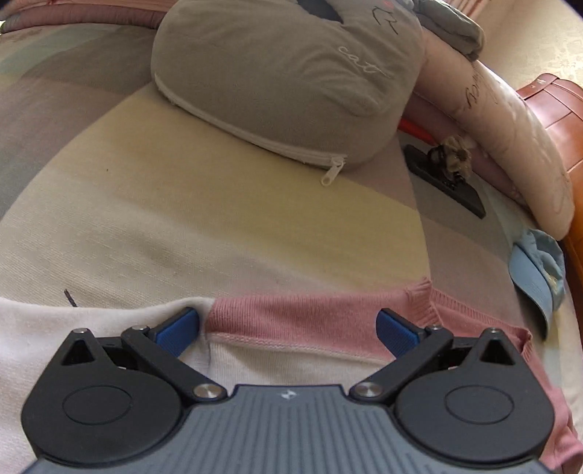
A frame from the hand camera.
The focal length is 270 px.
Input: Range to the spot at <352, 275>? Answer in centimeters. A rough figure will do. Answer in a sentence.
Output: The distance from the camera to the spot at <352, 275> is 19 cm.
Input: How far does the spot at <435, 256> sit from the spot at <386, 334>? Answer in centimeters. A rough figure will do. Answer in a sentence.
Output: The spot at <386, 334> and the spot at <435, 256> sit about 16 cm from each other.
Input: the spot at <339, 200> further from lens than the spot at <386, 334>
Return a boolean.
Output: true
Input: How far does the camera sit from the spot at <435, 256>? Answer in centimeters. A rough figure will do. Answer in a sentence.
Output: The depth at the spot at <435, 256> is 25 cm.
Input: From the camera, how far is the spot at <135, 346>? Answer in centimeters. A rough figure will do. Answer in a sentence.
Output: The camera is separated from the spot at <135, 346> by 8 cm.
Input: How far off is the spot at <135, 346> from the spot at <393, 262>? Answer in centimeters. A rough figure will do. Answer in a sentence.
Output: A string stretched from the spot at <393, 262> to the spot at <135, 346> would measure 20 cm.
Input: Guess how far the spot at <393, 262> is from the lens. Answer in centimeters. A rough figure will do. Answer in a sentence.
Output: The spot at <393, 262> has a depth from the camera of 22 cm.
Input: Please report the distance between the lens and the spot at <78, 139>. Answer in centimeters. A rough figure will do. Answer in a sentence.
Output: From the lens, the spot at <78, 139> is about 17 cm away.
